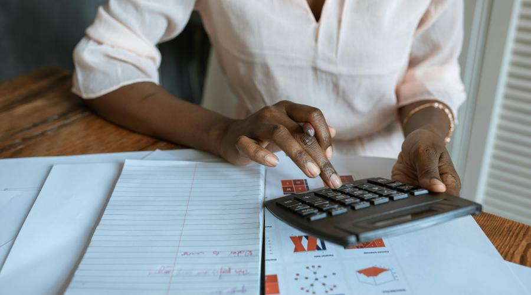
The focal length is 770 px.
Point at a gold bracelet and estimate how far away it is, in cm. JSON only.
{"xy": [438, 107], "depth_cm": 93.7}
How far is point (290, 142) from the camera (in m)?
0.72
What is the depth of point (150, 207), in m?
0.70
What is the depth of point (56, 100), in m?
0.97
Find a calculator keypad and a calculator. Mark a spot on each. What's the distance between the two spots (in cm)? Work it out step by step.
Calculator keypad: pixel (348, 197), depth ≈ 66.1 cm
Calculator: pixel (367, 210), depth ≈ 63.6 cm
Offset in the image plane ≈ 1.6 cm
Depth offset = 66.1 - 63.6 = 2.5 cm
Straight-line distance = √(offset in the image plane² + depth offset²) = √(1.6² + 2.5²) = 3.0 cm
